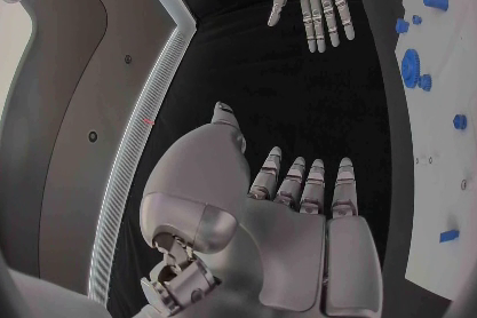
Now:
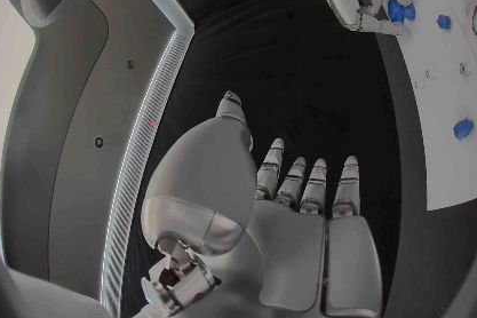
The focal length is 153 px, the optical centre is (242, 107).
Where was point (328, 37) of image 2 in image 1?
[334, 58]
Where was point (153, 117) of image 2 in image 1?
[149, 114]
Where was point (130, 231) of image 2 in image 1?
[120, 227]
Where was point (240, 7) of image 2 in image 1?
[245, 11]
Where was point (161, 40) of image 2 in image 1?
[162, 36]
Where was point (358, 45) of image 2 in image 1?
[363, 71]
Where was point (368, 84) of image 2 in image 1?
[370, 115]
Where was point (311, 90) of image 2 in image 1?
[311, 114]
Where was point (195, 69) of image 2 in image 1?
[194, 70]
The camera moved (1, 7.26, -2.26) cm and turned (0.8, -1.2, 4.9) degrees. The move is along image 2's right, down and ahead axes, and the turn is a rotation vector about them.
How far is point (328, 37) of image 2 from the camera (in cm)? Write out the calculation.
Match in image 1: (334, 58)
Lens distortion: too large to triangulate
Depth ≈ 77.7 cm
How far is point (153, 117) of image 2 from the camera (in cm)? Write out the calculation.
Match in image 1: (149, 114)
Lens distortion: too large to triangulate
Depth ≈ 132.9 cm
